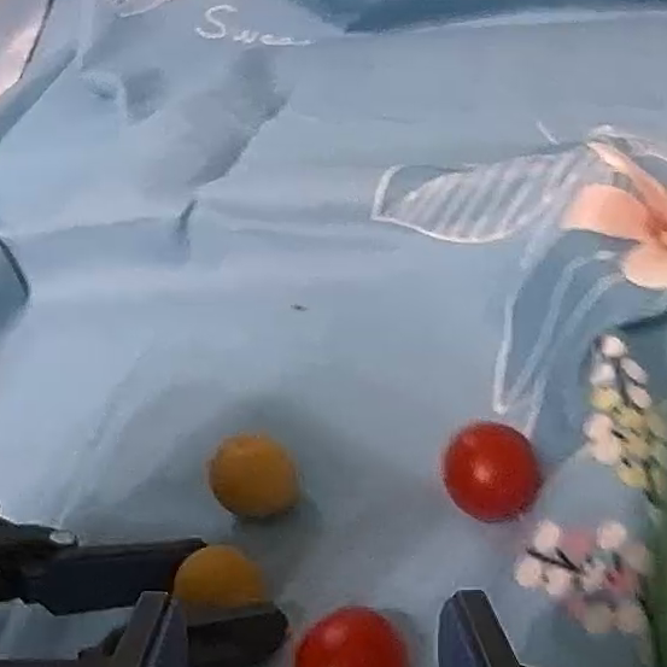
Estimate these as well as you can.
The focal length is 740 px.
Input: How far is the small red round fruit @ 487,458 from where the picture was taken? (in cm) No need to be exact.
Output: It's roughly 20 centimetres from the lens.
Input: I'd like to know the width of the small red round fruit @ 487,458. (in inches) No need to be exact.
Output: Just about 1 inch.
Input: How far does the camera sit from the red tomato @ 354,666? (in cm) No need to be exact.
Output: Somewhere near 17 centimetres.
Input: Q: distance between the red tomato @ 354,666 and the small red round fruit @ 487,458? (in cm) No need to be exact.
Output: Straight line: 7 centimetres.
